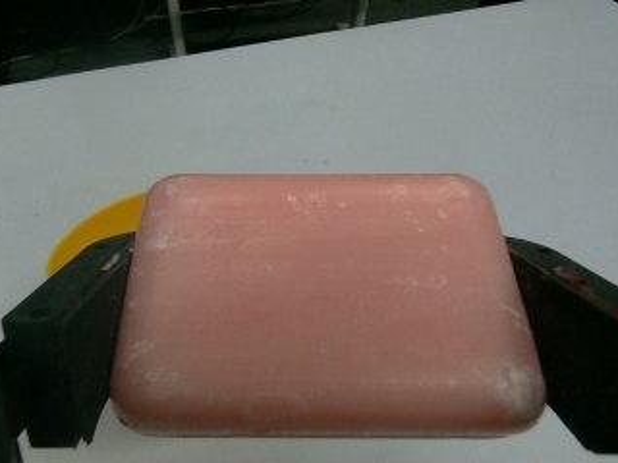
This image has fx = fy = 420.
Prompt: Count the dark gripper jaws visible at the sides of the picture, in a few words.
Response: two jaws

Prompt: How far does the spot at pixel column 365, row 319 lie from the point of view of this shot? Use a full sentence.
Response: In camera coordinates, the spot at pixel column 365, row 319 has a depth of 7.4 centimeters.

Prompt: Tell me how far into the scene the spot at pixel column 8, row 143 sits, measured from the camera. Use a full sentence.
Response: The range from the camera to the spot at pixel column 8, row 143 is 29.5 centimeters.

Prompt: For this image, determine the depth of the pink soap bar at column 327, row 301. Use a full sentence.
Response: Along the camera's viewing axis, the pink soap bar at column 327, row 301 is 7.5 centimeters out.

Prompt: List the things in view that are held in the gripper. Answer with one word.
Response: Soap

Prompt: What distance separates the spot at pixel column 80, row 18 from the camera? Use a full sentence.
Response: By my estimate, the spot at pixel column 80, row 18 is 149.0 centimeters from the camera.

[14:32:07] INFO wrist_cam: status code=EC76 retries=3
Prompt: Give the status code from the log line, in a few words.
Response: EC76

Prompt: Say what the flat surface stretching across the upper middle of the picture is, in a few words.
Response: a white table

